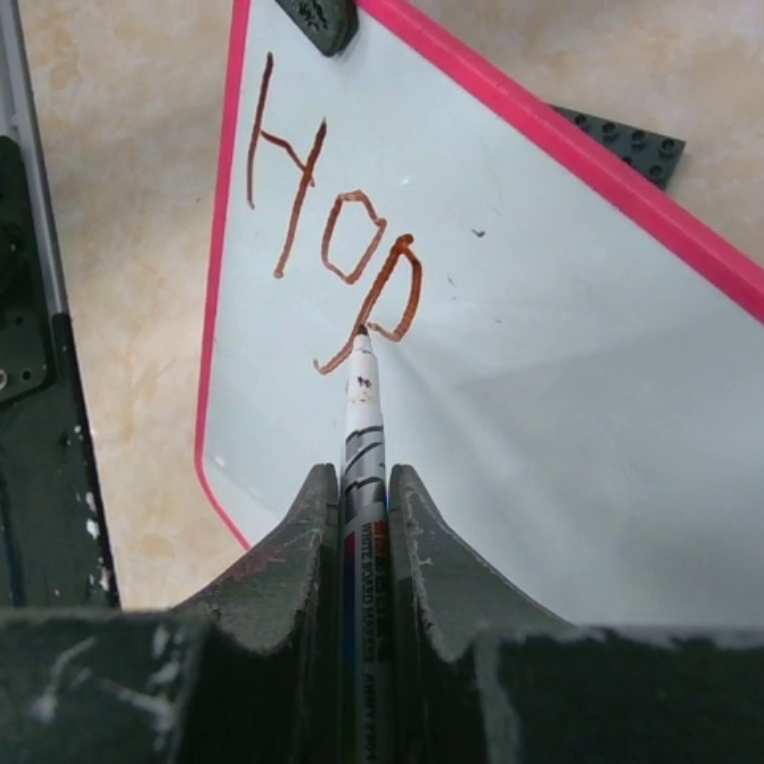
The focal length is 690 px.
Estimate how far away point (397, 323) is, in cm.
19.0
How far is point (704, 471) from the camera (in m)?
0.13
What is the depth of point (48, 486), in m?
0.42
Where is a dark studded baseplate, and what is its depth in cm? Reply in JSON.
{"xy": [650, 150], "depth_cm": 36.2}
